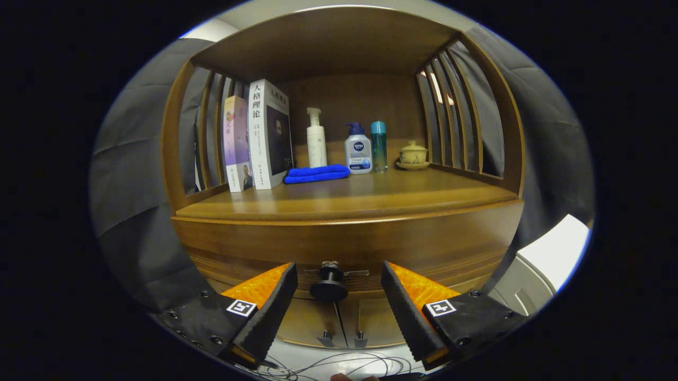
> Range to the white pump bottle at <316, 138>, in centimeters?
37.2
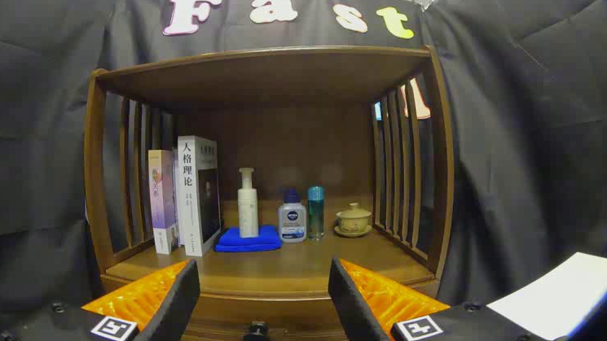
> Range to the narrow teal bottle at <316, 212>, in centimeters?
57.8
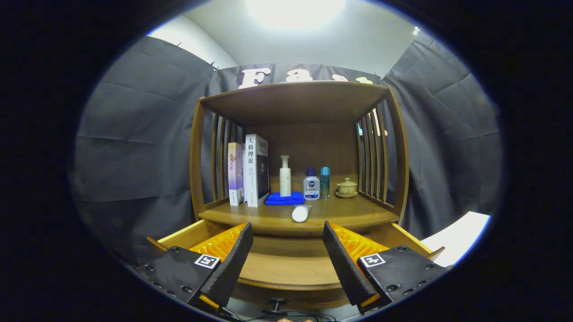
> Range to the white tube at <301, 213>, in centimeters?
31.4
